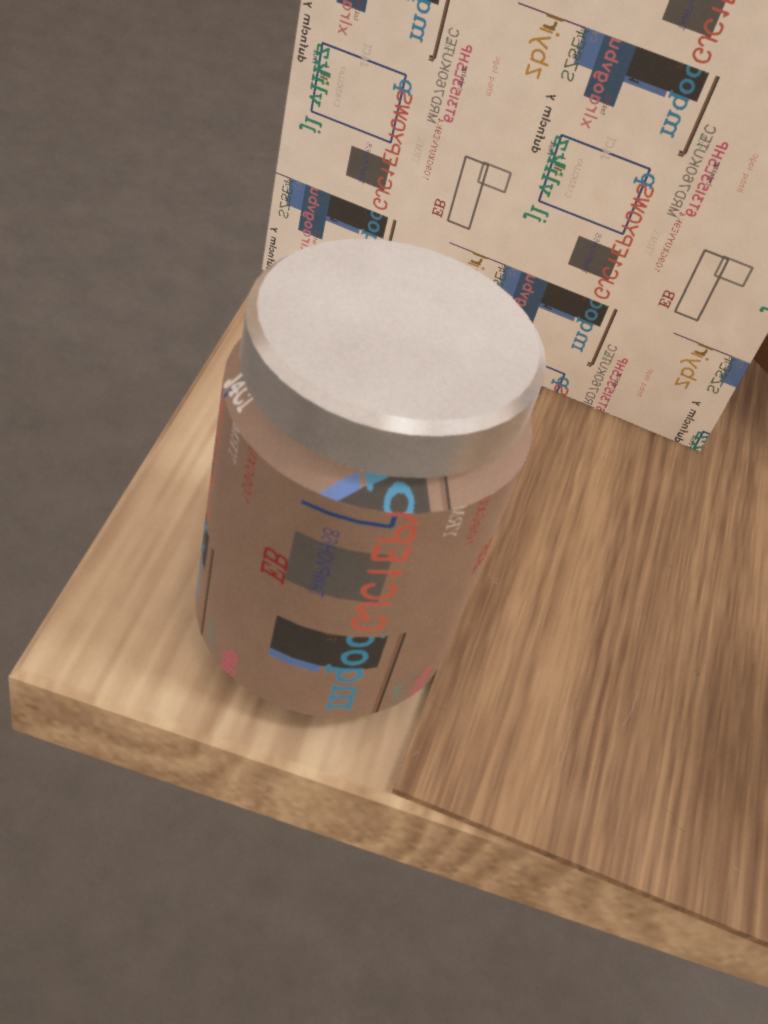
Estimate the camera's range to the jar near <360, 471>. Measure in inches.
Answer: 8.2
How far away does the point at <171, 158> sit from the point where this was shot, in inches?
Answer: 81.8
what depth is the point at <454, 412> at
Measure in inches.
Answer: 7.9
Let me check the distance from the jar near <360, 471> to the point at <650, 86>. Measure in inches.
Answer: 6.4
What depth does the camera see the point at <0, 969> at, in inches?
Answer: 40.8
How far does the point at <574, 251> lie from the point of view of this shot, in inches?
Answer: 13.3
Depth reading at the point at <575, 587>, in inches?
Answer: 12.4
